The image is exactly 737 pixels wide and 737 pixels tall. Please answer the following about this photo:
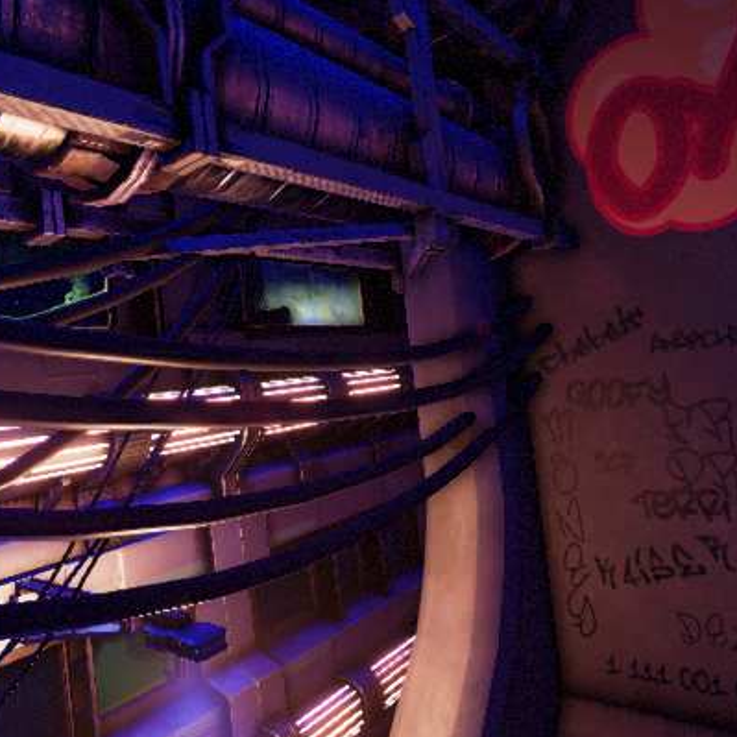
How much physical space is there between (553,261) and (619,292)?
105cm

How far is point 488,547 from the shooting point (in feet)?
23.3

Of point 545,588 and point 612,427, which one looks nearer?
point 612,427

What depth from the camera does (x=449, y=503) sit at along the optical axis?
749cm

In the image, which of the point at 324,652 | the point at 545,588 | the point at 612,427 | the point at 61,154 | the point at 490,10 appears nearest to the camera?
the point at 61,154

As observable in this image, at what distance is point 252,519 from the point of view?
27.4 ft

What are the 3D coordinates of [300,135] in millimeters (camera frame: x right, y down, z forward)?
(-498, -1785, 4524)

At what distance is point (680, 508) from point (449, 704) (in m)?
3.66

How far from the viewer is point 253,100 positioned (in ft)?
13.6

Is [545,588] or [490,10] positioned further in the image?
[545,588]

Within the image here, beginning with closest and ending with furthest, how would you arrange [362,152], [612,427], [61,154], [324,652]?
1. [61,154]
2. [362,152]
3. [612,427]
4. [324,652]

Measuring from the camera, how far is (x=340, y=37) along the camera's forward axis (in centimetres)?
601

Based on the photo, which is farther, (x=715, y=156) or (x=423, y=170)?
(x=715, y=156)

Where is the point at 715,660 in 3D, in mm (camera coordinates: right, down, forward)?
(4325, 3602, 7070)

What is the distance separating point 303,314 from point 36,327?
23.7 ft

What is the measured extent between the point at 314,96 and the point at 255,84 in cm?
58

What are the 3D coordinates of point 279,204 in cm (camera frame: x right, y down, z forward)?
(-73, -141, 507)

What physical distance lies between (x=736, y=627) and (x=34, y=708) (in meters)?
8.17

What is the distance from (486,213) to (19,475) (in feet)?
14.9

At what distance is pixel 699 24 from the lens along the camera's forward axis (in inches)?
262

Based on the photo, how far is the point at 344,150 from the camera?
489 centimetres

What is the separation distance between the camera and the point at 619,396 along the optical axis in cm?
761

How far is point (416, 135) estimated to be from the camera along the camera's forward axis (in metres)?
5.28
